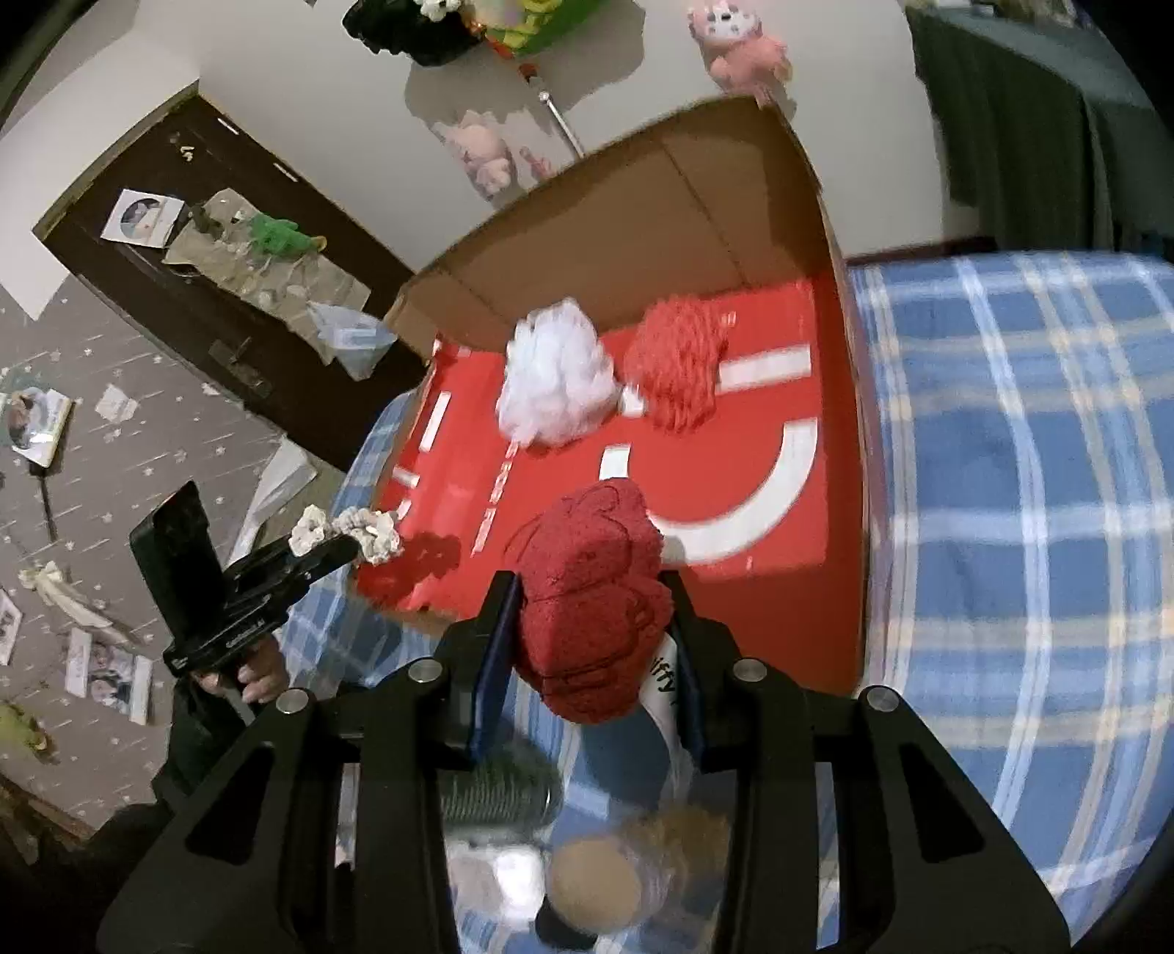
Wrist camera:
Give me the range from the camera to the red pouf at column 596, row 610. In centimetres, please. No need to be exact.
10 centimetres

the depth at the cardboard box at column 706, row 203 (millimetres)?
236 millimetres

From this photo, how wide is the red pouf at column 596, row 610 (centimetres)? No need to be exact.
3 centimetres

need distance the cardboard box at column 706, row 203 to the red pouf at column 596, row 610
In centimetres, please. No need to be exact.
25 centimetres

